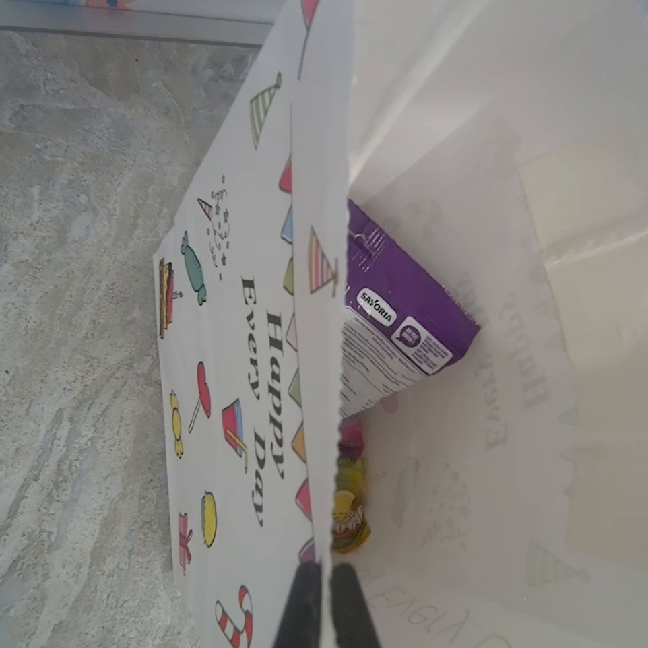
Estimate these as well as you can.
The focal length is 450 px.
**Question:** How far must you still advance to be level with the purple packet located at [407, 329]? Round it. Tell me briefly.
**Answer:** Something like 15 cm.

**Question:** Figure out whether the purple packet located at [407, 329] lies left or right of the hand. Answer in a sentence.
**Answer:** That's right.

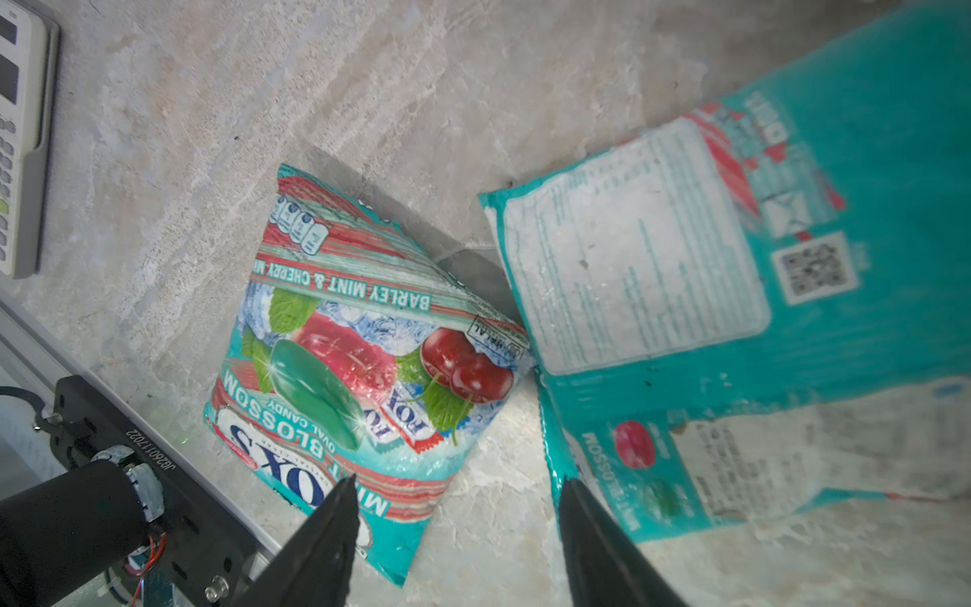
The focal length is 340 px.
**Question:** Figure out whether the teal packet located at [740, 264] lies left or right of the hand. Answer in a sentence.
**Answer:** That's right.

